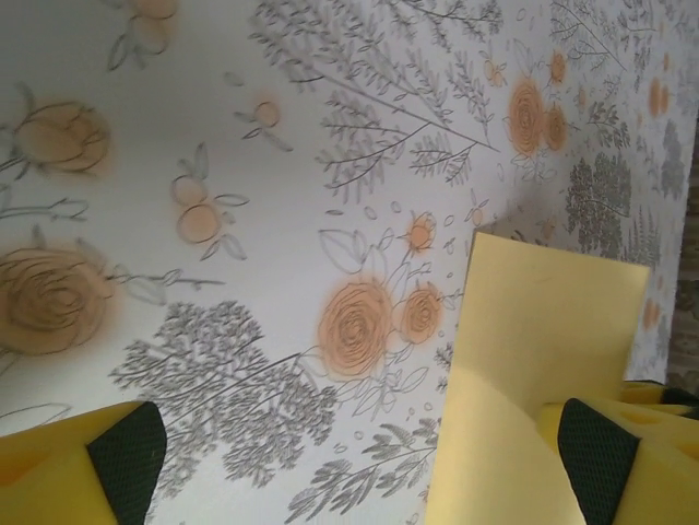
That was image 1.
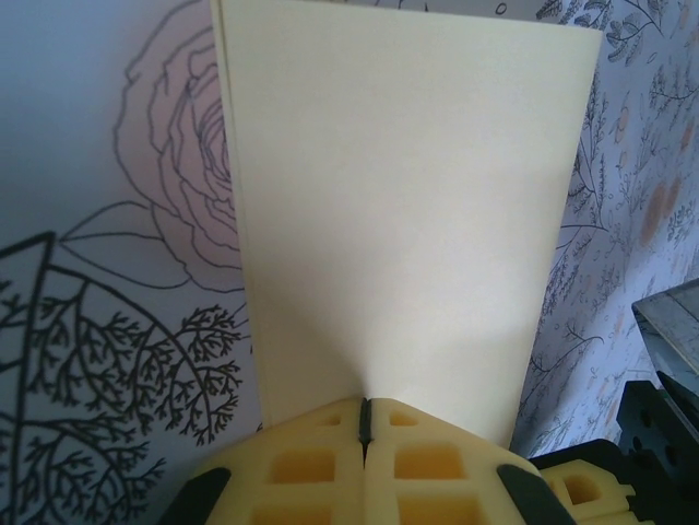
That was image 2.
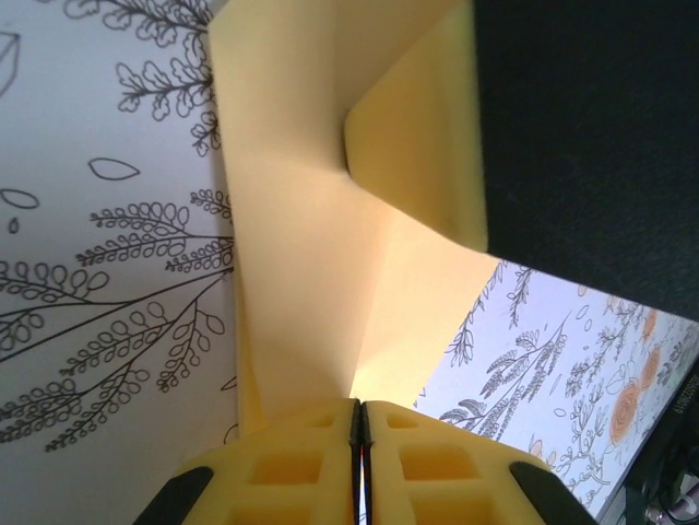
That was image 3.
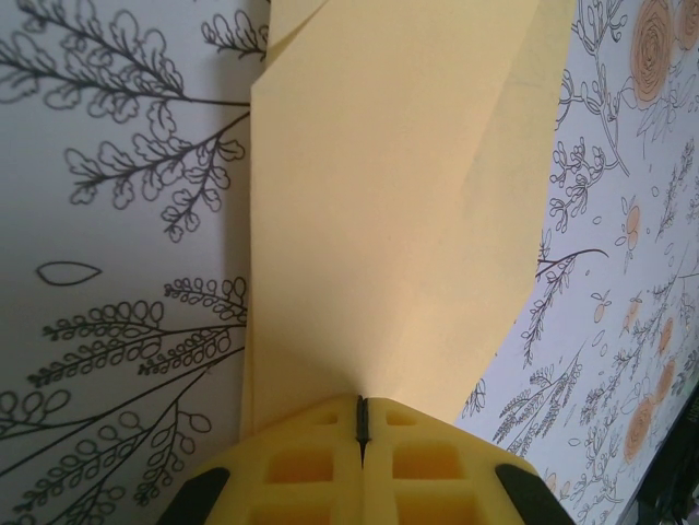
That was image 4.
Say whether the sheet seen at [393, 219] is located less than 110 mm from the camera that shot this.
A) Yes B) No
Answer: A
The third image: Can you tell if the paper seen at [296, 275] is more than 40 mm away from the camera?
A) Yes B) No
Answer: A
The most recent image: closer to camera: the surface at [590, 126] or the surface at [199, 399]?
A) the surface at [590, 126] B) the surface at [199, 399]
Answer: B
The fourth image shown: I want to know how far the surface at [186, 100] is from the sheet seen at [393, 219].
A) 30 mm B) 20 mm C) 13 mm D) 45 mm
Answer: D
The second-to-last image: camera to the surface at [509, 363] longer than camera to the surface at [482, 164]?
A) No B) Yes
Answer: B
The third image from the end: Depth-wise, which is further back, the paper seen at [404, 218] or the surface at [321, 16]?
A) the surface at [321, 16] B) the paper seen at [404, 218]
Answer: B
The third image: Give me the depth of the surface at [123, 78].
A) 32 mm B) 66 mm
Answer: B
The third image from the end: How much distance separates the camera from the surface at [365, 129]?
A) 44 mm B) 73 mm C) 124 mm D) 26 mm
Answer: B
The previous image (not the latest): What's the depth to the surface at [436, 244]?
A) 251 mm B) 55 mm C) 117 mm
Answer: C
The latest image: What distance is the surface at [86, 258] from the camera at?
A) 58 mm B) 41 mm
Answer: A
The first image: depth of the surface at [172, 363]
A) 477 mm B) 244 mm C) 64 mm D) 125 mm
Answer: D
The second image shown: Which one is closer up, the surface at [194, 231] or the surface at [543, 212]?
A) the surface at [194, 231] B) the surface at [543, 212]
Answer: A
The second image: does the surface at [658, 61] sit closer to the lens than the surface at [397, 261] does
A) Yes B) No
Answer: B
